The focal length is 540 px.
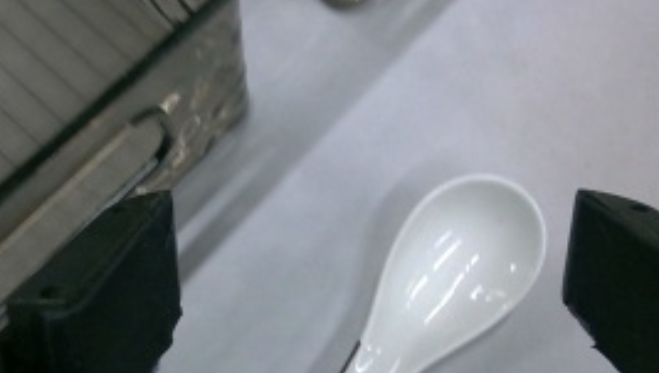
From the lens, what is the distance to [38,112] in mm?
177

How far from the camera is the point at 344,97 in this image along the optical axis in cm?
19.0

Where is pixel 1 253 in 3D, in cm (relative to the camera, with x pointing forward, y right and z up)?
(11.1, -6.8, -1.4)

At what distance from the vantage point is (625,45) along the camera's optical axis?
204mm

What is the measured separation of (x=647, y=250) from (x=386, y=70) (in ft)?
0.43

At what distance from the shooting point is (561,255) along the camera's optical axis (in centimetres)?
18.3

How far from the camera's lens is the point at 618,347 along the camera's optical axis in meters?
0.09

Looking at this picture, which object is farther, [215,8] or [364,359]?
[364,359]

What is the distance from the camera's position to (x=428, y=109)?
0.629ft

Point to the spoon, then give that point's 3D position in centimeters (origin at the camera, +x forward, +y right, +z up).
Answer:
[450, 268], at (17.3, 3.9, -2.6)

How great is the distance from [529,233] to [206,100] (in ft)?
0.34

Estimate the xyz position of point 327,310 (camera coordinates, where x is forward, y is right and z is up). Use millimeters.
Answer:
(172, -1, -40)

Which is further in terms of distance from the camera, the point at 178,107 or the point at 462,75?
the point at 462,75

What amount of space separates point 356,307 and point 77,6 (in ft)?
0.47

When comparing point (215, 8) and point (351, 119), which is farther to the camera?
point (351, 119)

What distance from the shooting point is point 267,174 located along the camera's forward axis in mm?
181

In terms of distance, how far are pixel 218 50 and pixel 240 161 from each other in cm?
6.0

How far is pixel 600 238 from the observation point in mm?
87
